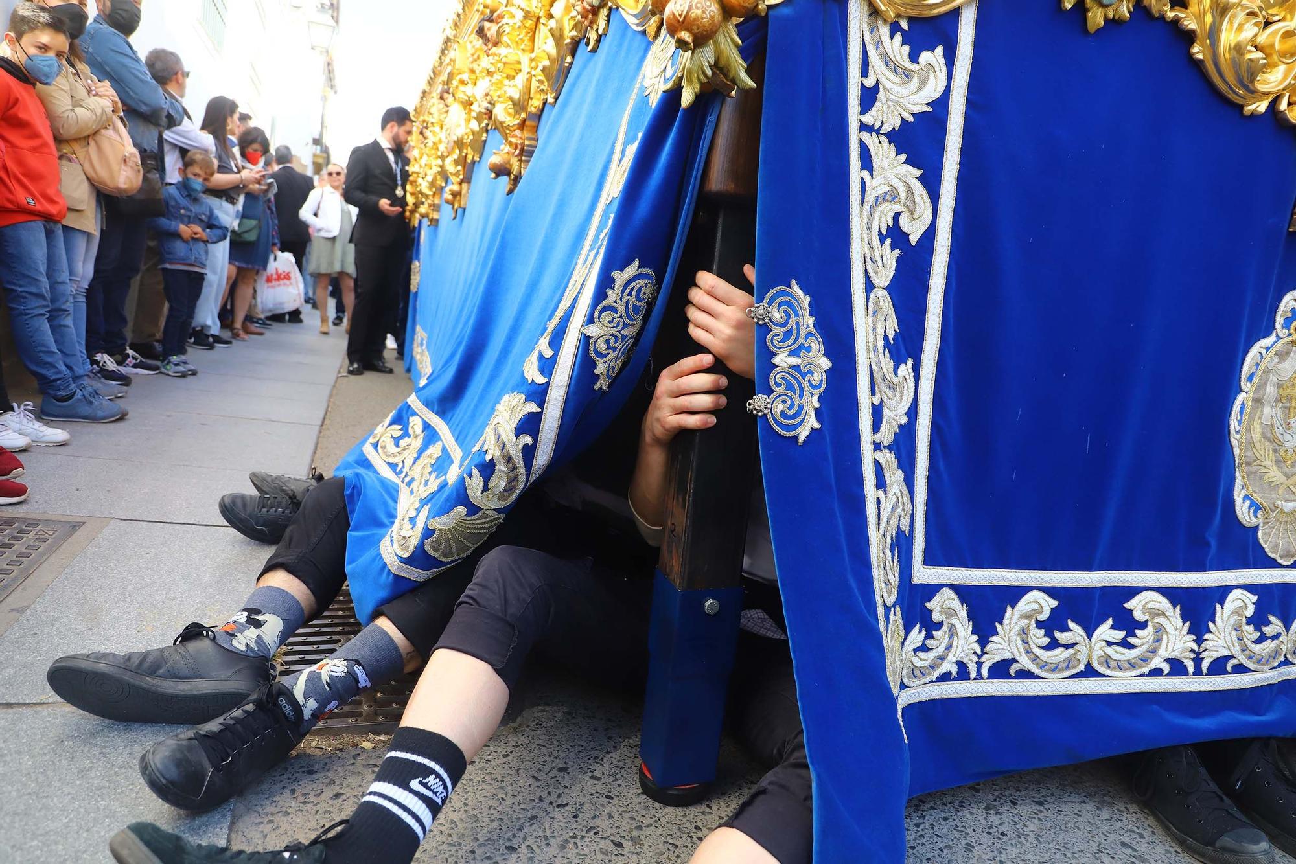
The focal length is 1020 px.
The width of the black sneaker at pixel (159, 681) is 0.09 meters.
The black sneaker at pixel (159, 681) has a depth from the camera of 1.25 meters.
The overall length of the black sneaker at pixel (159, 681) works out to 0.27 meters.
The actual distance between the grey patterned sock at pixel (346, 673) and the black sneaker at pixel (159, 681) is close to 0.24 meters.
